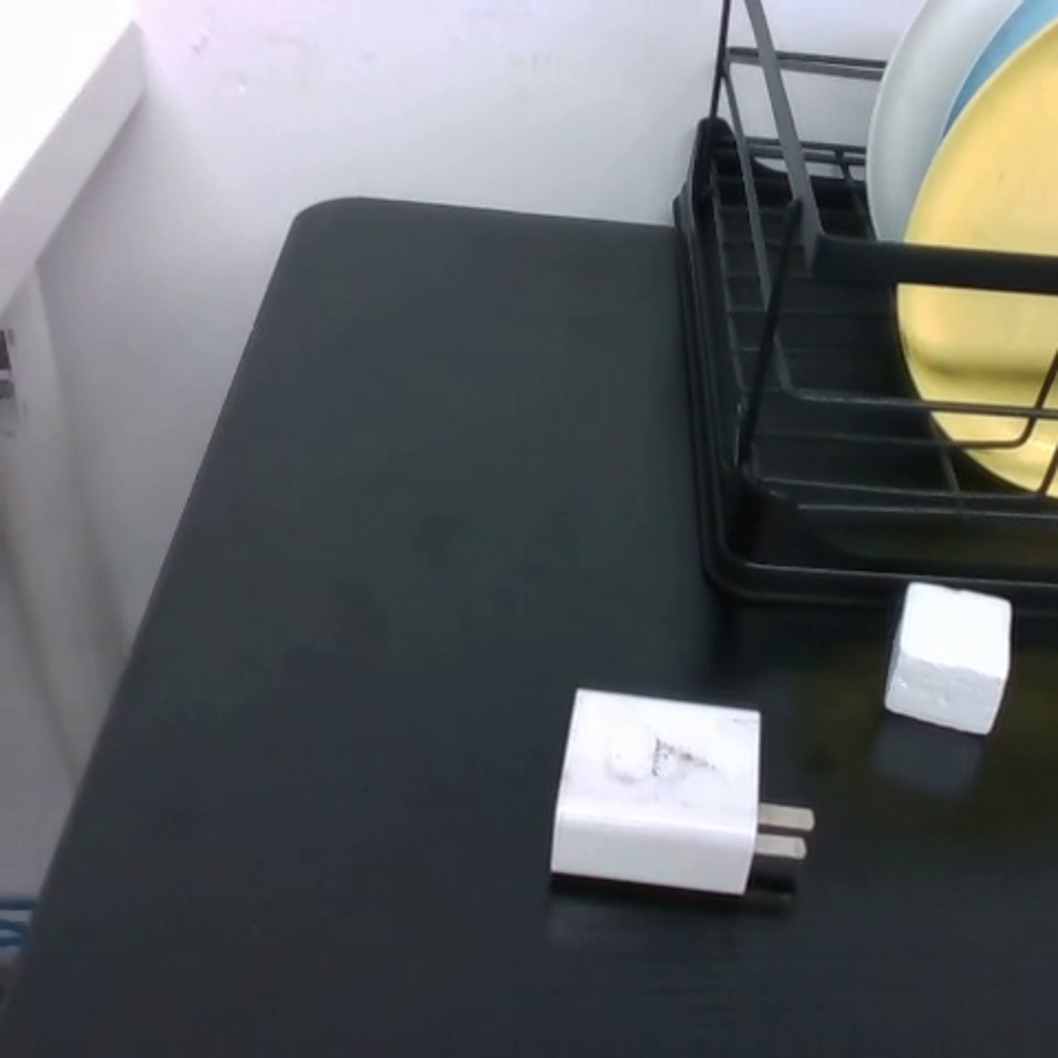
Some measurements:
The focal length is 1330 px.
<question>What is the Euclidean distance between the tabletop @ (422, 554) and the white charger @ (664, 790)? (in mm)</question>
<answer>About 150 millimetres apart.</answer>
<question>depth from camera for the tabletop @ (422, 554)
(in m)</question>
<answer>Its depth is about 0.464 metres.</answer>
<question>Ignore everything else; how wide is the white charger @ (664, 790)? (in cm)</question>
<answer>Looks like 7.2 centimetres.</answer>
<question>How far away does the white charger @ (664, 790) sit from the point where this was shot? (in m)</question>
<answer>I'd say 0.360 metres.</answer>
